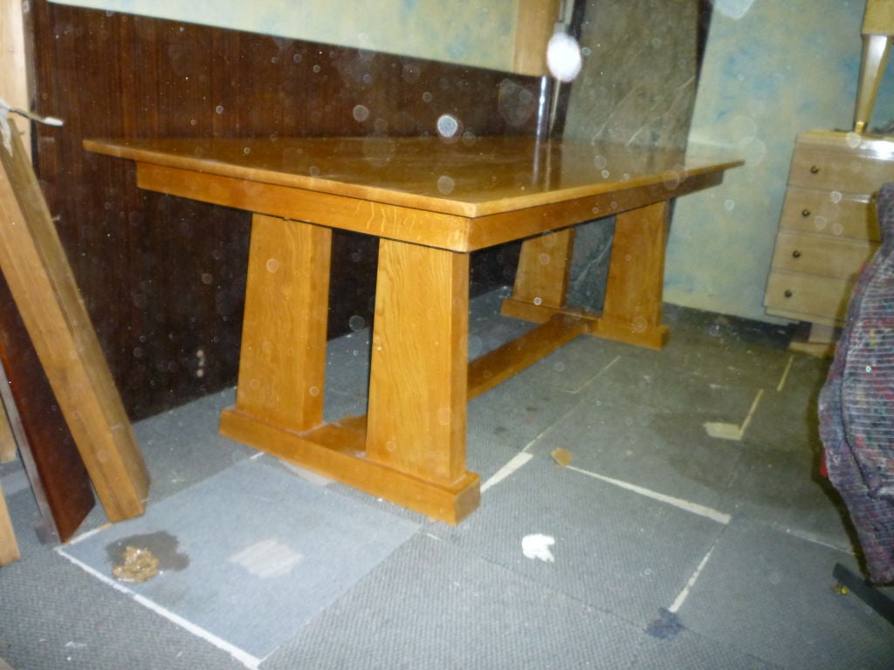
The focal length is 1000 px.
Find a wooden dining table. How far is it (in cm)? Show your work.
Position in the image: (419, 279)
Endpoints: (245, 314), (737, 162)
Apparent size = sqrt((737 - 245)**2 + (314 - 162)**2) = 515 px
Physical size ~ 158.9 cm
Distance from the camera = focal length * physical size / apparent size = 1000 * 158.9 / 515 = 308.5 cm
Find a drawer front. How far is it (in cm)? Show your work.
Position in the image: (821, 255)
Endpoints: (773, 251), (869, 258)
Apparent size = sqrt((869 - 773)**2 + (258 - 251)**2) = 96 px
Physical size ~ 43.7 cm
Distance from the camera = focal length * physical size / apparent size = 1000 * 43.7 / 96 = 455.2 cm
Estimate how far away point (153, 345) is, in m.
3.41
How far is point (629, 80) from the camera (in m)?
4.98
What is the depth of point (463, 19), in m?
4.61
